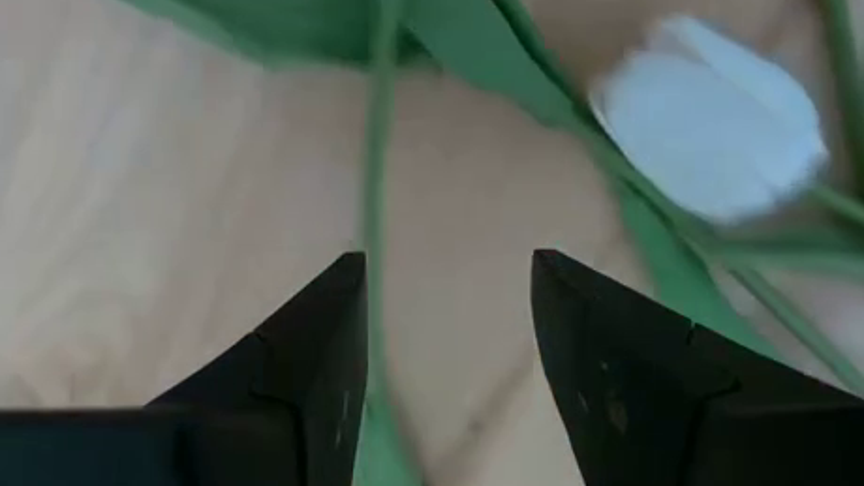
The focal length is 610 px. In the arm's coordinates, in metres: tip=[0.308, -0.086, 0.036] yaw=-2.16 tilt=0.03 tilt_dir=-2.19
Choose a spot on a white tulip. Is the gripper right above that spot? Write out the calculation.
White tulip: at (712, 139)
Going straight down, the gripper lands at: (424, 182)
Offset right in the picture ≈ 0.055 m
Offset up in the picture ≈ 0.019 m
Picture right, in the arm's axes = (cos(yaw), sin(yaw)) = (cos(-2.16), sin(-2.16)) = (-0.556, -0.831)
Picture up, in the arm's axes = (-sin(yaw), cos(yaw)) = (0.831, -0.556)
Move = offset right × picture right + offset up × picture up = 0.055 × (-0.556, -0.831) + 0.019 × (0.831, -0.556) = (-0.015, -0.056) m
Target = tip + move = (0.308, -0.086) + (-0.015, -0.056) = (0.293, -0.142) m
Distance to move = √((-0.015)² + (-0.056)²) = 0.058 m
Lined up (within 0.02 m)? 0.058 ≥ 0.02, so no
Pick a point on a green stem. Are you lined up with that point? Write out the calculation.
Green stem: at (378, 177)
Going straight down, the gripper lands at: (424, 182)
Offset right in the picture ≈ -0.011 m
Offset up in the picture ≈ 0.001 m
Picture right, in the arm's axes = (cos(yaw), sin(yaw)) = (cos(-2.16), sin(-2.16)) = (-0.556, -0.831)
Picture up, in the arm's axes = (-sin(yaw), cos(yaw)) = (0.831, -0.556)
Move = offset right × picture right + offset up × picture up = -0.011 × (-0.556, -0.831) + 0.001 × (0.831, -0.556) = (0.007, 0.009) m
Target = tip + move = (0.308, -0.086) + (0.007, 0.009) = (0.315, -0.077) m
Distance to move = √(0.007² + 0.009²) = 0.011 m
Lined up (within 0.02 m)? 0.011 < 0.02, so yes
